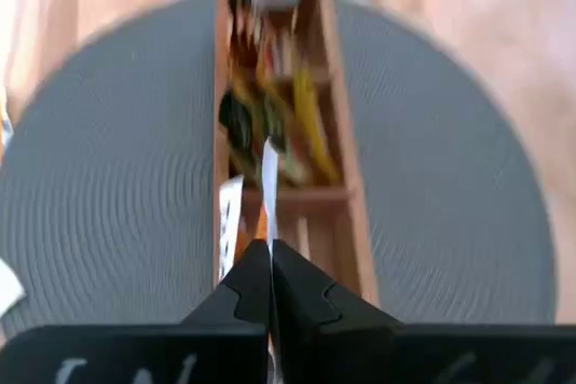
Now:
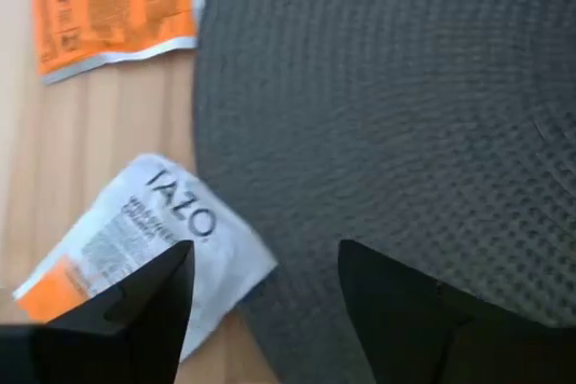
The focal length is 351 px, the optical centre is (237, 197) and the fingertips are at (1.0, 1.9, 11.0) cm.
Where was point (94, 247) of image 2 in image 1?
out of view
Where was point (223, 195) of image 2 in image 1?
[0, 253]
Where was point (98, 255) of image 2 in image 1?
out of view
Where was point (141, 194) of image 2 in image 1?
out of view
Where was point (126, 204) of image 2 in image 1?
out of view
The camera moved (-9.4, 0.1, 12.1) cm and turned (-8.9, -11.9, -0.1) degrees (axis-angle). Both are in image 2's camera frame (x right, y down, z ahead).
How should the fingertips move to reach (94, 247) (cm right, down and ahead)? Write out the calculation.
Same point in image 1: out of view, so can't triangulate
Depth ≈ 12.3 cm
Right of the camera = (x − centre x) × depth ÷ focal length = (94 − 237) × 12.3 ÷ 351 = -5.0 cm
Down from the camera = (y − centre y) × depth ÷ focal length = (247 − 197) × 12.3 ÷ 351 = 1.8 cm
Offset = (right, down, depth) − fingertips = (-5.0, 1.8, 12.3) − (1.0, 1.9, 11.0) = (-6.0, -0.1, 1.3) cm
If I closed now, would that point be between the fingertips? no
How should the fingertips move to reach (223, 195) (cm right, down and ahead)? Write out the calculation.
Same point in image 1: (0, 253)
Lens distortion: small
Without the rotation = (0, 253) rotated by (8.9, 11.9, 0.1) degrees = (96, 195)
Disparity in x = 96 − 223 = -127 px
Pixels from centre = 96 − 237 = -141 px
Depth = (focal length × move right − pixels from centre × move ahead) ÷ disparity = (351 × (-9.4) − (-141) × 12.1) ÷ (-127) = (-3299.4 − (-1706.1)) ÷ (-127) = -1593.3 ÷ (-127) = 12.5 cm
Right of the camera = (x − centre x) × depth ÷ focal length = (223 − 237) × 12.5 ÷ 351 = -0.5 cm
Down from the camera = (y − centre y) × depth ÷ focal length = (195 − 197) × 12.5 ÷ 351 = -0.1 cm
Offset = (right, down, depth) − fingertips = (-0.5, -0.1, 12.5) − (1.0, 1.9, 11.0) = (-1.5, -2.0, 1.5) cm
If I closed now, would that point be between the fingertips? no
